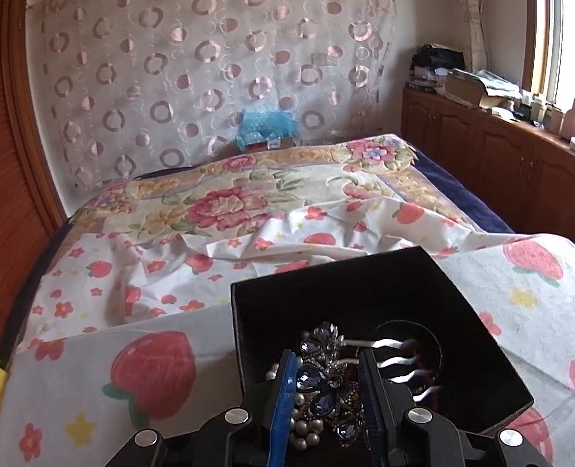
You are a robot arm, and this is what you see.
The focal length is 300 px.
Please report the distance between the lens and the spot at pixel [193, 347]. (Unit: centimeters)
20.8 centimeters

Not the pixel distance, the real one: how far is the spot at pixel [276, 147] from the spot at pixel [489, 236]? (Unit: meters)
1.402 meters

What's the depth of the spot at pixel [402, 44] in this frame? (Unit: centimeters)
170.3 centimeters

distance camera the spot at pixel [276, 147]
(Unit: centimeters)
172.4 centimeters

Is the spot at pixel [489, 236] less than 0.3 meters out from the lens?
No

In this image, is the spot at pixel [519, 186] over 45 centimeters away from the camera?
Yes

